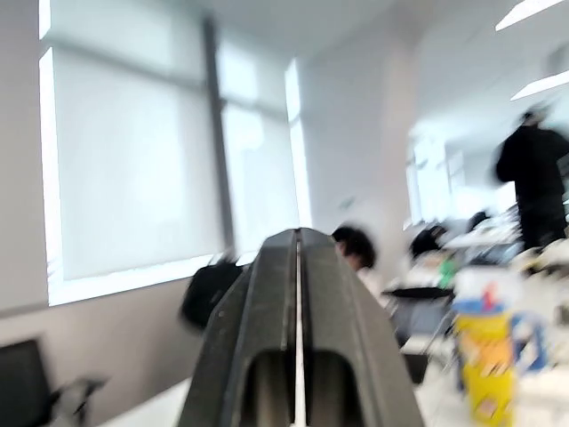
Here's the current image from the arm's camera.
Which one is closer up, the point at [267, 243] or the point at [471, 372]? the point at [267, 243]
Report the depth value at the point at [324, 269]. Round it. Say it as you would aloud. three inches
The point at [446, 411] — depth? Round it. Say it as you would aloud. twenty-one inches
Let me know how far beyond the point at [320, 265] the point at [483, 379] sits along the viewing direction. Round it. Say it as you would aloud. sixteen inches
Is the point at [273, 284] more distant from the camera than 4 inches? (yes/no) no
